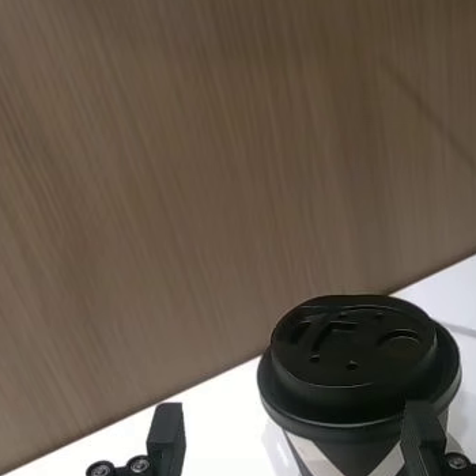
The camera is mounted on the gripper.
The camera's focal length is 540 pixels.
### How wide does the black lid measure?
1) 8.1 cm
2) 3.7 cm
1

